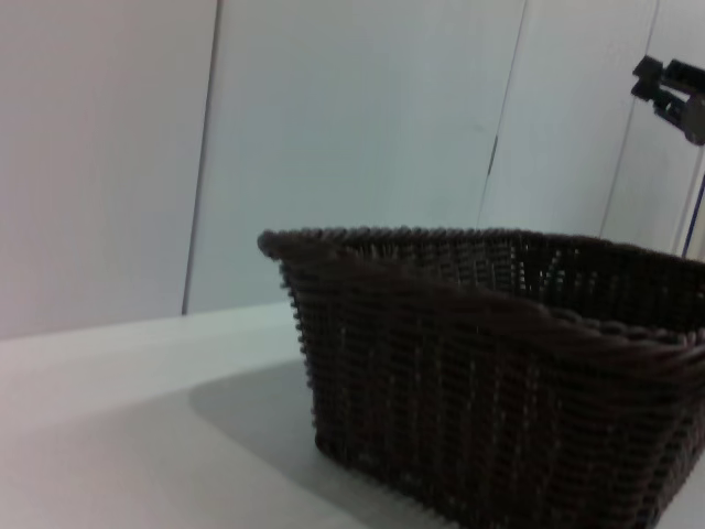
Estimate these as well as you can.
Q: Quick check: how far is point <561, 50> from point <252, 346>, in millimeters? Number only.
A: 520
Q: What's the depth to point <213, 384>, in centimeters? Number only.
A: 42.8
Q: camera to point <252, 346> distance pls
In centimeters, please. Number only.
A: 49.9
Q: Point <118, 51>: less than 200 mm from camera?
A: nope
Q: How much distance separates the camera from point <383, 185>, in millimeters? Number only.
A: 647
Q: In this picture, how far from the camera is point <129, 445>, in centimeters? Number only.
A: 34.4
